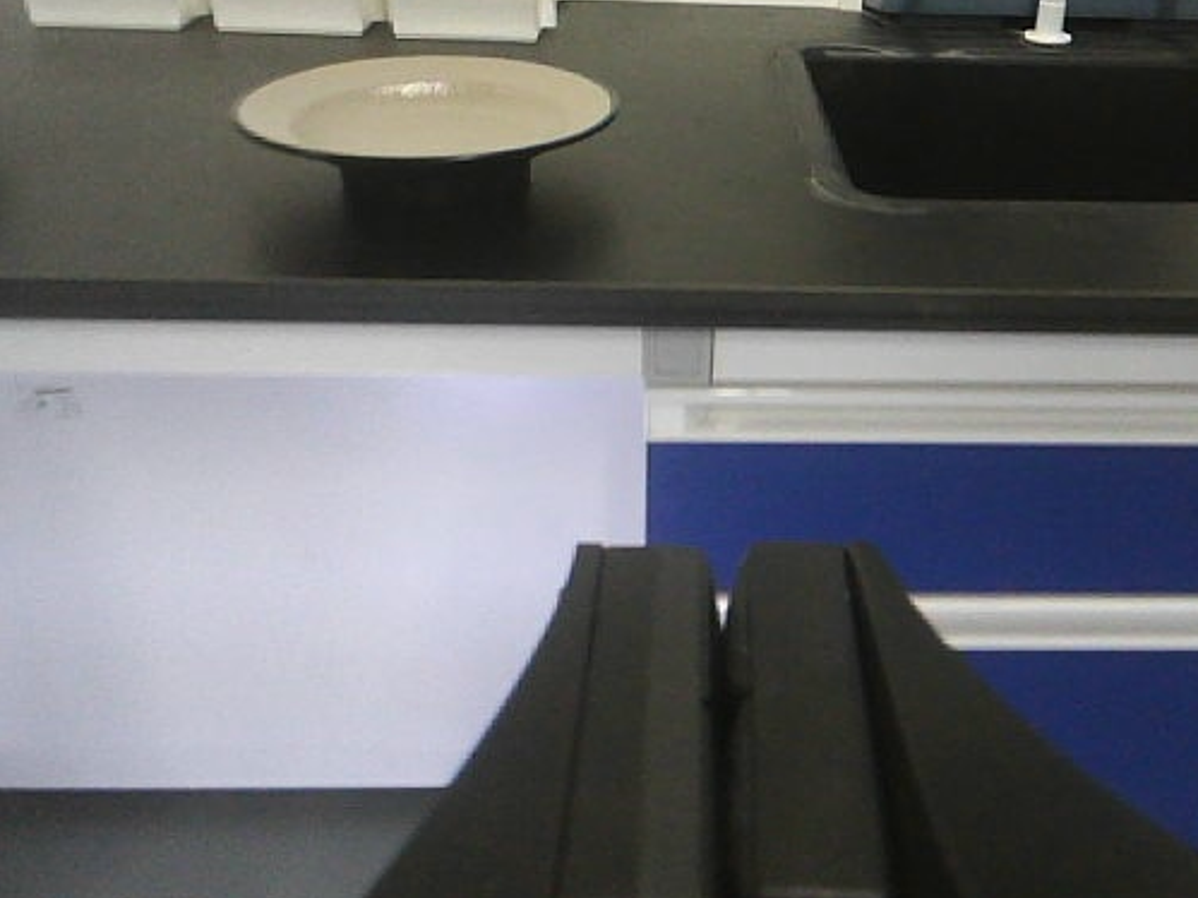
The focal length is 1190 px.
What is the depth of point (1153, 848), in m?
0.072
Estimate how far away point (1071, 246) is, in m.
0.698
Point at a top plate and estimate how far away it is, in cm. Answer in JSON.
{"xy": [447, 109], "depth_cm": 77.9}
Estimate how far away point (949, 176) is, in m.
1.162
